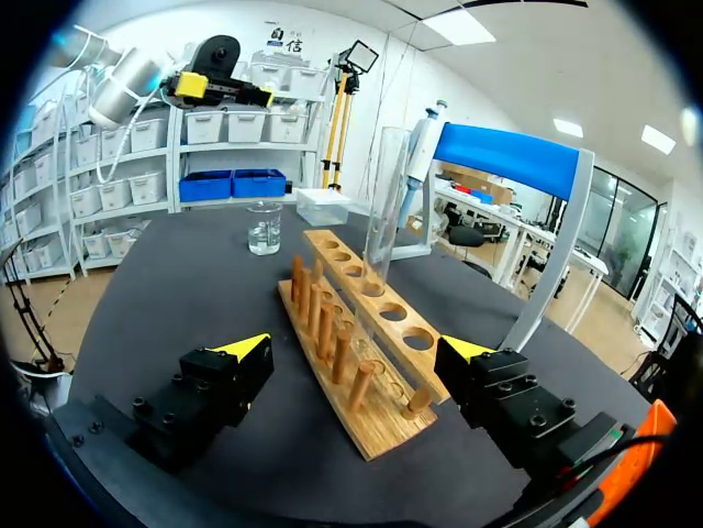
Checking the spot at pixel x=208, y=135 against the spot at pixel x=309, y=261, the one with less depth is the spot at pixel x=309, y=261.
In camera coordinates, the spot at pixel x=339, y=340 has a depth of 15.6 centimeters.
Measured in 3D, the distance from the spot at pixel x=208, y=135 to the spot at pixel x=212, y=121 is 10.8 centimeters.
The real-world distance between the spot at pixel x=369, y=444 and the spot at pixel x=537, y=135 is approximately 648.4 centimeters.
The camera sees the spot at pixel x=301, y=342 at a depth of 22.2 centimeters.
